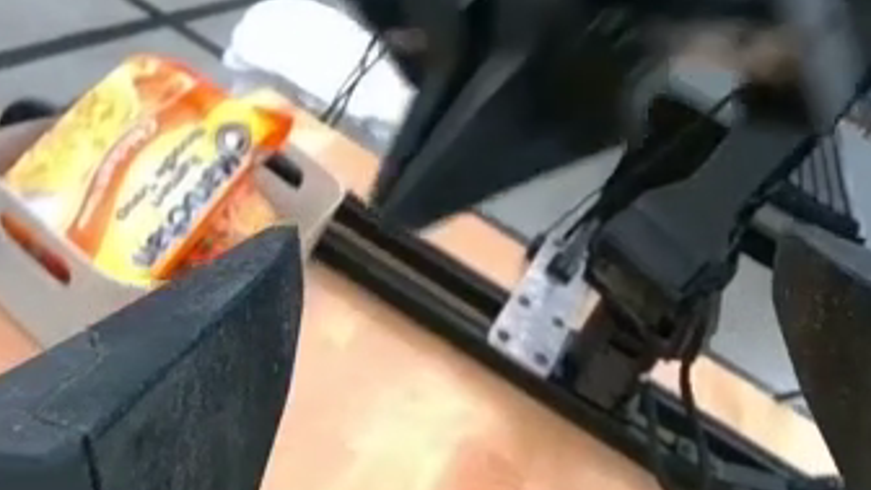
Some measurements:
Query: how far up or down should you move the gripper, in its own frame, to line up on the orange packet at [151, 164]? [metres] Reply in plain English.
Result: Shift 0.114 meters down.
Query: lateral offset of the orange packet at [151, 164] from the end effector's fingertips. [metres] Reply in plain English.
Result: It comes to 0.182 meters to the left.
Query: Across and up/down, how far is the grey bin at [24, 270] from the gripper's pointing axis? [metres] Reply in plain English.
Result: Move 0.239 meters to the left and 0.158 meters down.
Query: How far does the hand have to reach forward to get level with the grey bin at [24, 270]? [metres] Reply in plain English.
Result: Looks like 0.281 meters.
